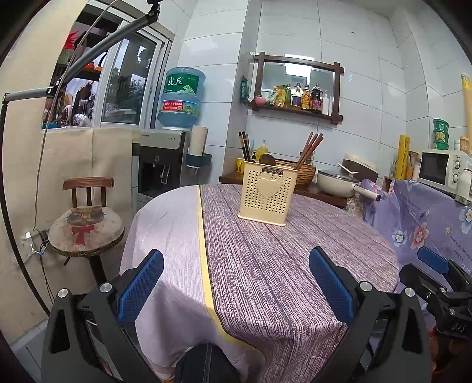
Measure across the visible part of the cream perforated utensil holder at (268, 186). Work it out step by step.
Actual size ≈ 12.8 cm
Edge pixels: (242, 188), (291, 198)
Size in pixels = √((291 − 242)² + (198 − 188)²) = 50 px
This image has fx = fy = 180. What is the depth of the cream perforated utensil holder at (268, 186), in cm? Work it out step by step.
Depth = focal length × actual size / size in pixels = 180 × 12.8 / 50 = 46.1 cm
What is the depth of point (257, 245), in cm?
36.1
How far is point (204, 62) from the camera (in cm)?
100.4
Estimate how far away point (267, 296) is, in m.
0.223
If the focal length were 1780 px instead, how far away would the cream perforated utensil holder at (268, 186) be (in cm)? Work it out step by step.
Depth = focal length × actual size / size in pixels = 1780 × 12.8 / 50 = 455.7 cm
